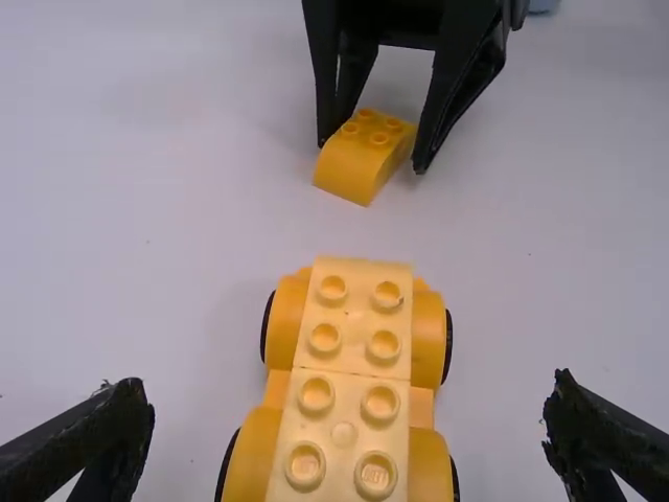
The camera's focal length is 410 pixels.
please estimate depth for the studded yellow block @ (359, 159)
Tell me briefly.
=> Roughly 196 millimeters.
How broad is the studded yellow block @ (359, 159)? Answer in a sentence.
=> It's about 38 millimeters across.
